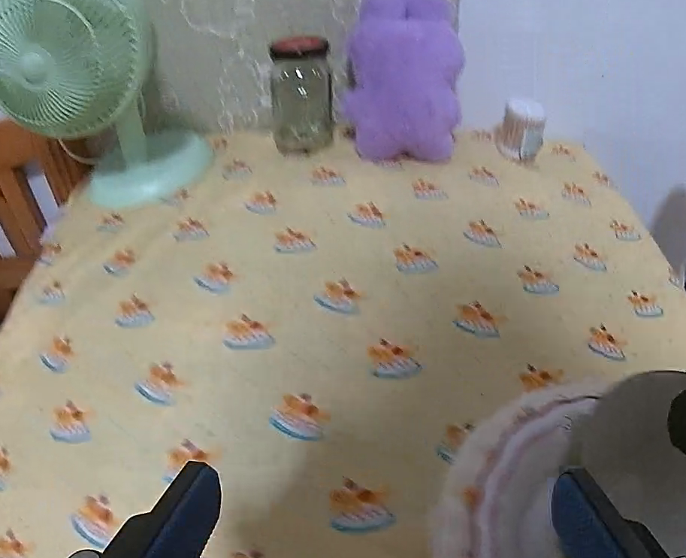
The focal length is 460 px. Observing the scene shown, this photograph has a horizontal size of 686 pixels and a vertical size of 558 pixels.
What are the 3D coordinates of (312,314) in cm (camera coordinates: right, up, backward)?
(-2.5, -2.9, -37.6)

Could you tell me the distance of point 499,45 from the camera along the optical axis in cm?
55.1

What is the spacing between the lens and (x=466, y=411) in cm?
30.5

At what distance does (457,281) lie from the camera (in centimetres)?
40.0

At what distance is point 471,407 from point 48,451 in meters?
0.323

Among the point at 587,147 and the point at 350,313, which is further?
the point at 587,147

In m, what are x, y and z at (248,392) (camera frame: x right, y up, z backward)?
(-0.069, -0.080, -0.322)

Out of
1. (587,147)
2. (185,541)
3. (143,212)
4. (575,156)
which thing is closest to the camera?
(185,541)

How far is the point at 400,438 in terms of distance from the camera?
0.292m

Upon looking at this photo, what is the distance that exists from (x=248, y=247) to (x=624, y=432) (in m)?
0.364

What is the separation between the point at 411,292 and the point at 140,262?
26.7 cm

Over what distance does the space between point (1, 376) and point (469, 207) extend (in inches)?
19.68

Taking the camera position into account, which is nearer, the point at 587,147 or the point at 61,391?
the point at 61,391

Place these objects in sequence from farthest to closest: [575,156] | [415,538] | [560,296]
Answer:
[575,156]
[560,296]
[415,538]

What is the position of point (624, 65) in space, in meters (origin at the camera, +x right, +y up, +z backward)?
(0.404, 0.337, -0.543)

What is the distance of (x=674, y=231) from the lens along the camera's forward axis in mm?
742

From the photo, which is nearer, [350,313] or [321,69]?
[350,313]

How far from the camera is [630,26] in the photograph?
1.647 feet

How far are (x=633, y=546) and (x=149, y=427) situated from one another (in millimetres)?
313

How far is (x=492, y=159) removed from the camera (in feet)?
1.853

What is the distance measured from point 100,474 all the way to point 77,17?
14.86 inches

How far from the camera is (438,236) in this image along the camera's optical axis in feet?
1.467

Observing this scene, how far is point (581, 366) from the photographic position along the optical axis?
1.073ft
